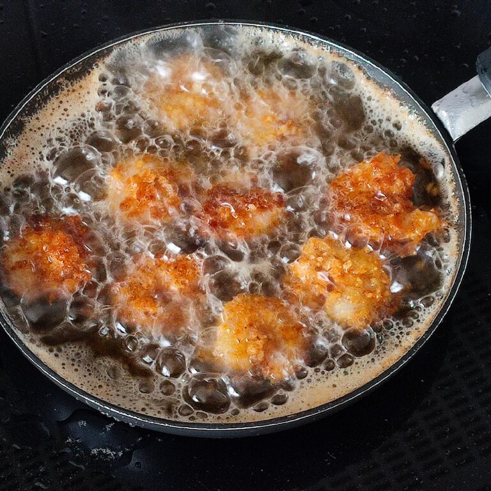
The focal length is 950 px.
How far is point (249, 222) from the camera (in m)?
0.515
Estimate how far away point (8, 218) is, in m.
0.511
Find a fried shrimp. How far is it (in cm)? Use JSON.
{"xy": [382, 204], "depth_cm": 51.3}
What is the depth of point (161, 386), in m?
0.487
